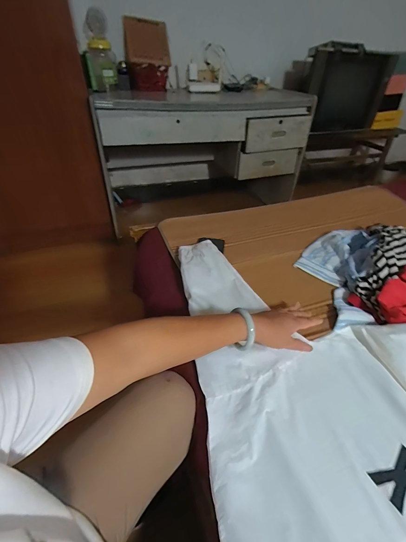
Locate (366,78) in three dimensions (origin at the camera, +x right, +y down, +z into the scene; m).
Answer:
(0.940, -1.103, 1.503)

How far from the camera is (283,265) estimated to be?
733 millimetres

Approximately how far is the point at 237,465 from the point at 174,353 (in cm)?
18.0

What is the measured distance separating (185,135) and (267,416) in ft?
4.189

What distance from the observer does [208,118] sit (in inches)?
50.56

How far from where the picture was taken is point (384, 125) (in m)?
1.802

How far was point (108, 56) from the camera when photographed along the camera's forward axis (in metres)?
1.316

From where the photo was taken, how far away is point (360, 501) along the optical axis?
13.38 inches

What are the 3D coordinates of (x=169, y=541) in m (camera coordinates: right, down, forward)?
(-0.077, 0.625, 0.605)

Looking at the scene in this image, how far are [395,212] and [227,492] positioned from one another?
105.0cm

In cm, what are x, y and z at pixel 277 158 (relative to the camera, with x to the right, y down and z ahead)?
(43.0, -65.4, 152.0)

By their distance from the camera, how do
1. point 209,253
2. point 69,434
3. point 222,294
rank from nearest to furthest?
1. point 69,434
2. point 222,294
3. point 209,253

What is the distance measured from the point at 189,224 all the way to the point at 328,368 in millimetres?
595

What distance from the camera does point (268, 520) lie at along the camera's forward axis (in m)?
0.328

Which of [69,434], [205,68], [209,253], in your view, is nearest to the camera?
[69,434]

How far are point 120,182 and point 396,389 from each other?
1921 mm

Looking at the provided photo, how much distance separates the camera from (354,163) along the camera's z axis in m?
2.135

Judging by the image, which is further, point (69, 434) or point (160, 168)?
point (160, 168)

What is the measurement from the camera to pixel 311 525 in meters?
0.322

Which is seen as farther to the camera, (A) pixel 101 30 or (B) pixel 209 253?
(A) pixel 101 30

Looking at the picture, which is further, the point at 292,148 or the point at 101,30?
the point at 292,148

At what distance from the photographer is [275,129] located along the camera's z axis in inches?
54.52

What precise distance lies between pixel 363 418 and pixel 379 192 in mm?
926
